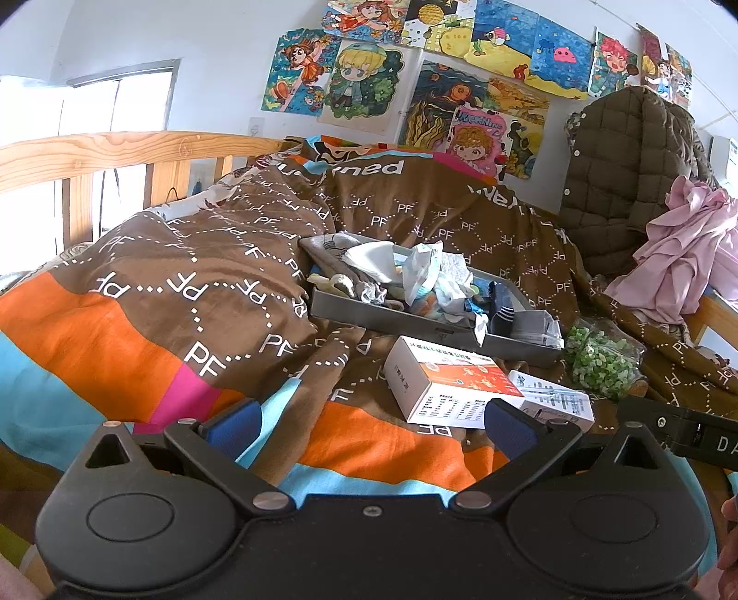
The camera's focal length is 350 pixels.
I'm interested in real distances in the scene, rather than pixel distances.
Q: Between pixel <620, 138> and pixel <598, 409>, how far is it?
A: About 85.8 cm
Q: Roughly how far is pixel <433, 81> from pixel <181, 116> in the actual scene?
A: About 106.7 cm
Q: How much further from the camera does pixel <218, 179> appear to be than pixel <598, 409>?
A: About 32.3 cm
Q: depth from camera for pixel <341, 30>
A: About 97.0 cm
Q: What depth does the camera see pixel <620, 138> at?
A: About 72.2 cm
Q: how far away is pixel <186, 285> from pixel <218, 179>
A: About 55.9 cm
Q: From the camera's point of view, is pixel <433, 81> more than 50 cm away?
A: Yep
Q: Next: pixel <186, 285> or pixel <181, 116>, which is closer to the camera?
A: Pixel <186, 285>
